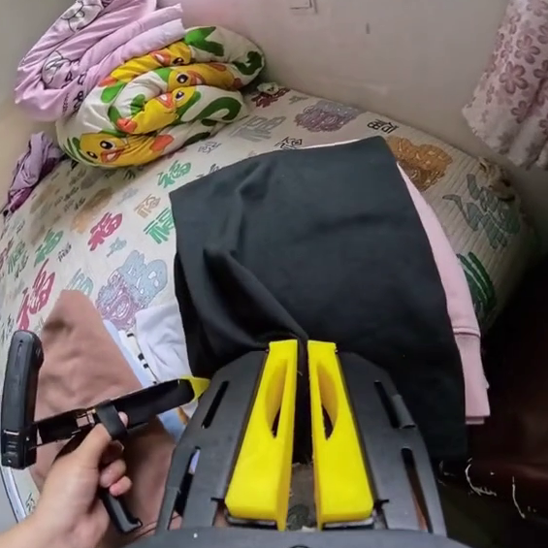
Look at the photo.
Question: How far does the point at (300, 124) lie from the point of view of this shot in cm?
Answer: 96.7 cm

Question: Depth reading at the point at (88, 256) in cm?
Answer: 82.6 cm

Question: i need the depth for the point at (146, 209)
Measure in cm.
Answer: 86.9 cm

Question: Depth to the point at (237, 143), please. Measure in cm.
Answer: 97.7 cm

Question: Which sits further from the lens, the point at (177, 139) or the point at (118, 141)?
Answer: The point at (177, 139)

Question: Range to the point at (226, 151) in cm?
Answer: 95.6 cm

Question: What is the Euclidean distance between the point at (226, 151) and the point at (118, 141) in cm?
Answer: 38.3 cm

